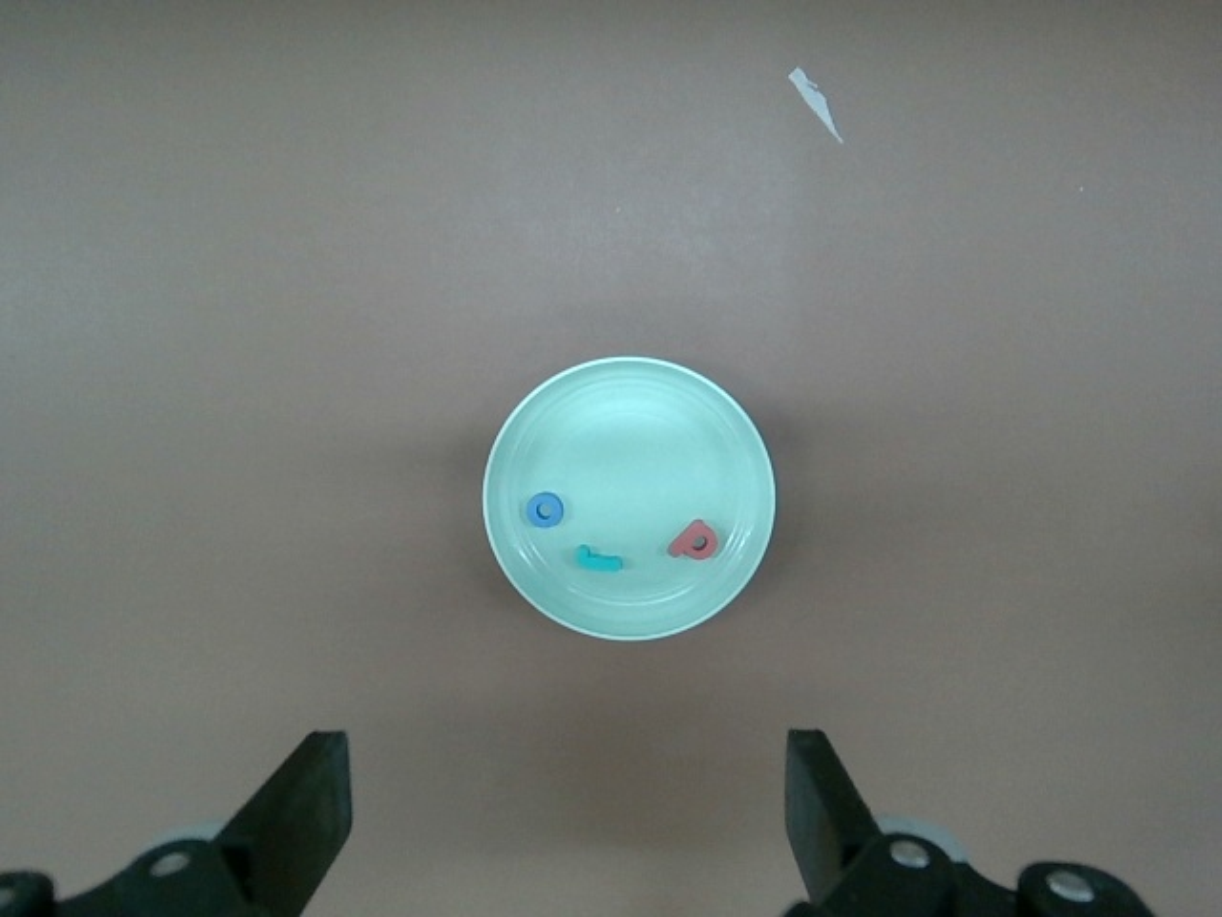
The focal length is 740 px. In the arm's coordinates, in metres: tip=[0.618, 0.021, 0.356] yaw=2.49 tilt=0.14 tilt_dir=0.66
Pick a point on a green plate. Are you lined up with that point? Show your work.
Green plate: pixel (638, 453)
Where the gripper would land: (620, 439)
Offset right in the image ≈ 0.013 m
Offset up in the image ≈ -0.010 m
Image right, in the arm's axes = (cos(yaw), sin(yaw)) = (cos(2.49), sin(2.49)) = (-0.795, 0.606)
Image up, in the arm's axes = (-sin(yaw), cos(yaw)) = (-0.606, -0.795)
Move = offset right × image right + offset up × image up = 0.013 × (-0.795, 0.606) + (-0.010) × (-0.606, -0.795) = (-0.004, 0.016) m
Goal = tip + move = (0.618, 0.021) + (-0.004, 0.016) = (0.614, 0.037) m
Distance to move = √((-0.004)² + 0.016²) = 0.016 m
Lined up (within 0.02 m)? 0.016 < 0.02, so yes
